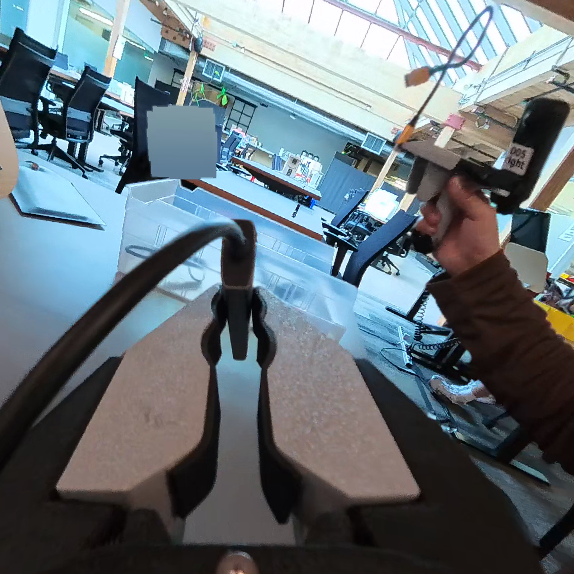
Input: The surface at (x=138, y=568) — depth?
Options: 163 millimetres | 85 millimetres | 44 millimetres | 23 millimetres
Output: 44 millimetres
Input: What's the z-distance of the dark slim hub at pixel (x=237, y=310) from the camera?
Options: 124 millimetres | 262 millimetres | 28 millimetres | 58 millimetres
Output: 124 millimetres
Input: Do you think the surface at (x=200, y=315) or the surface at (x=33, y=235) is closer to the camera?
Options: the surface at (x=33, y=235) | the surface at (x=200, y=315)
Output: the surface at (x=200, y=315)
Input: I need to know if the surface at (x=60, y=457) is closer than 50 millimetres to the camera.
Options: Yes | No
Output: No
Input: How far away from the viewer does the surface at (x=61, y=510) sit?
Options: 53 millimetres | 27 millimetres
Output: 53 millimetres
